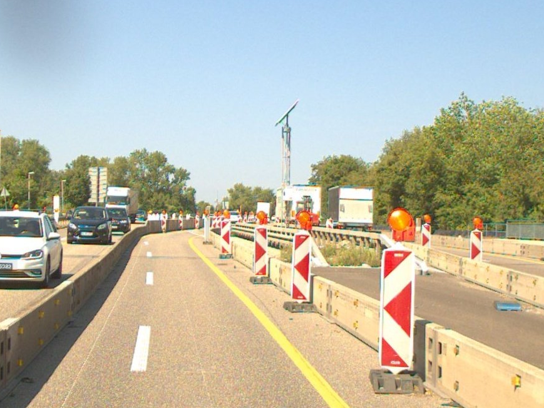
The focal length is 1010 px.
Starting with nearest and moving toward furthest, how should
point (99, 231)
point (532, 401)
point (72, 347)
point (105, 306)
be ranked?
point (532, 401) → point (72, 347) → point (105, 306) → point (99, 231)

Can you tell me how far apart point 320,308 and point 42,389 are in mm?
8122

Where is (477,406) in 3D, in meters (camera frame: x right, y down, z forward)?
(1.62, 1.52, 8.06)

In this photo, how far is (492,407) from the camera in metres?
7.64

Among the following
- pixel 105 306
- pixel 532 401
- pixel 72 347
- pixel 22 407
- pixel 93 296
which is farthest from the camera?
pixel 93 296

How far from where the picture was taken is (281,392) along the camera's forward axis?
28.0ft

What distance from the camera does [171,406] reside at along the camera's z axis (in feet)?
25.9

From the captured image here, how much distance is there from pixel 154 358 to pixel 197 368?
0.78 m

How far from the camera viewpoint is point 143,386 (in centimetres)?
877

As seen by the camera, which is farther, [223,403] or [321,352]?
[321,352]

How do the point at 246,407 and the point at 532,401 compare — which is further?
the point at 246,407

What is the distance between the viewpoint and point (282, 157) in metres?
50.4

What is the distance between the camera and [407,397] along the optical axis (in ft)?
28.9

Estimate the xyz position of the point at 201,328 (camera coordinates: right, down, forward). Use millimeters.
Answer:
(-933, 1563, 13251)

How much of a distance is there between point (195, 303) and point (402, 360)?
8042mm

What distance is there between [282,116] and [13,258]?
1196 inches

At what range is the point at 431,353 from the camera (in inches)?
370

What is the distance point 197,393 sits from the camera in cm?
853

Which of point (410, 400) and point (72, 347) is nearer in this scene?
point (410, 400)

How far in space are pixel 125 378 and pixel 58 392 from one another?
2.91 ft

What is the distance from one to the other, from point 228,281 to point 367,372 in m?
12.4

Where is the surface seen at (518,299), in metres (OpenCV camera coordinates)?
(4.29, 1.59, 17.90)

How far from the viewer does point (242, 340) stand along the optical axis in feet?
39.8
